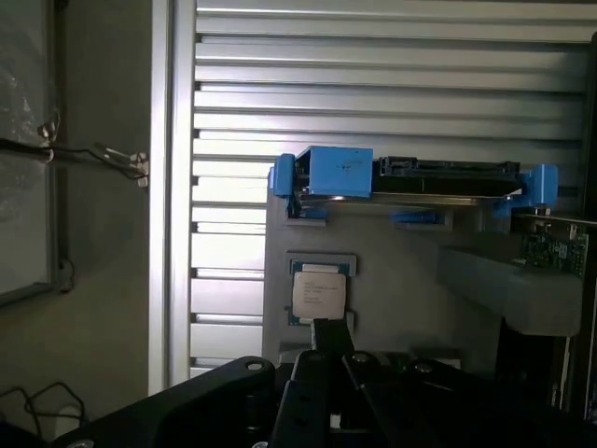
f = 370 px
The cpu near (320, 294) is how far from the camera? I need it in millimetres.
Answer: 295
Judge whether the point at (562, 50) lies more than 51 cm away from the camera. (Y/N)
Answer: N
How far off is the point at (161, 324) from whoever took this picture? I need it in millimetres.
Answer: 318
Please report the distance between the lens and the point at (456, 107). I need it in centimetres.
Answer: 30.6
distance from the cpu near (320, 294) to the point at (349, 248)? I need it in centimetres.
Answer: 4.5
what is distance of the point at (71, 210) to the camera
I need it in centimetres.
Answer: 113.9
